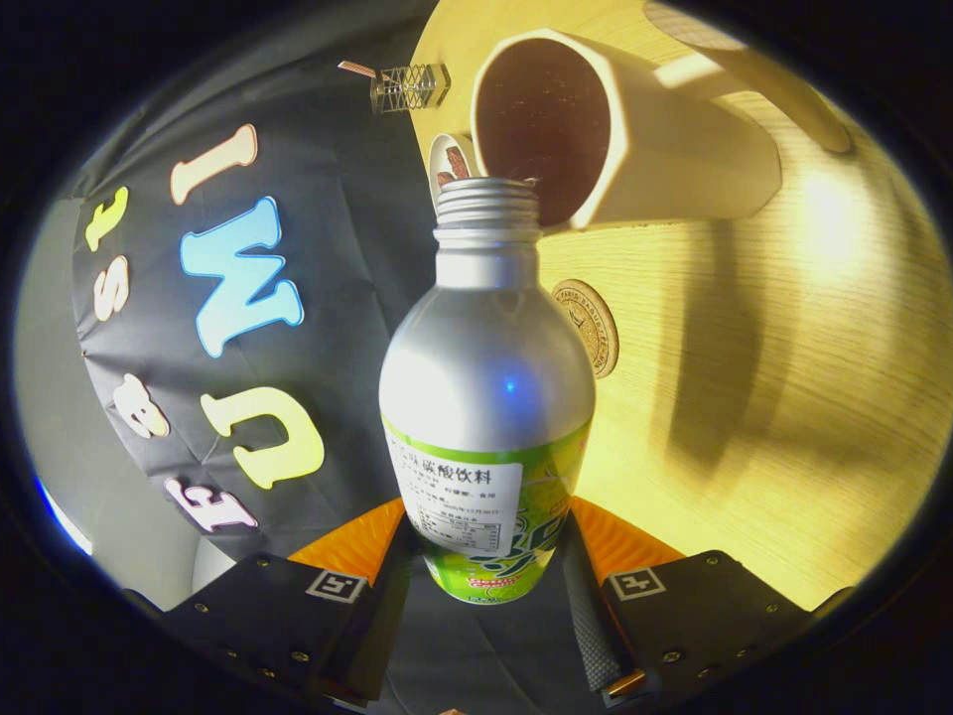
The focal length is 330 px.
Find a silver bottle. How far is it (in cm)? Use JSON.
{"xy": [488, 377], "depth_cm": 7.3}
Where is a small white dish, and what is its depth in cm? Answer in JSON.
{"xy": [449, 159], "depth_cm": 36.1}
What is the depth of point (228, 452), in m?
0.639
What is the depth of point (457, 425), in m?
0.074
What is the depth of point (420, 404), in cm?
7.7
